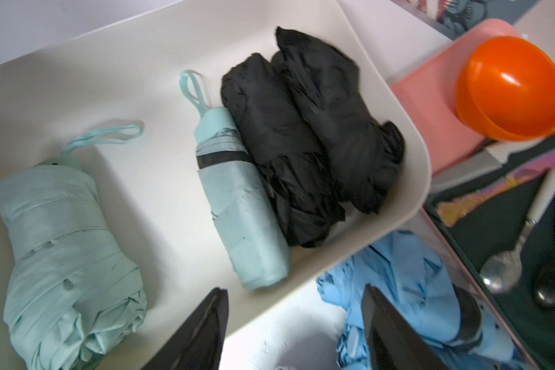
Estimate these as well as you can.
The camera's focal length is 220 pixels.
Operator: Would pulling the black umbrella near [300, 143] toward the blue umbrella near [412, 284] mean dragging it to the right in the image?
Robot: Yes.
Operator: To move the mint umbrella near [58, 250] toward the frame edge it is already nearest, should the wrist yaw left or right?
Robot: Right.
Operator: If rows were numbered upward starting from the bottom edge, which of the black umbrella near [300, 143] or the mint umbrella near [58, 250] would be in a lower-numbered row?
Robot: The mint umbrella.
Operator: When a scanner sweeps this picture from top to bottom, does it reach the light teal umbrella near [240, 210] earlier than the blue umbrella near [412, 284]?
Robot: Yes.
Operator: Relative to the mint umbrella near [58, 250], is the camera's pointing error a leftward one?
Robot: No.
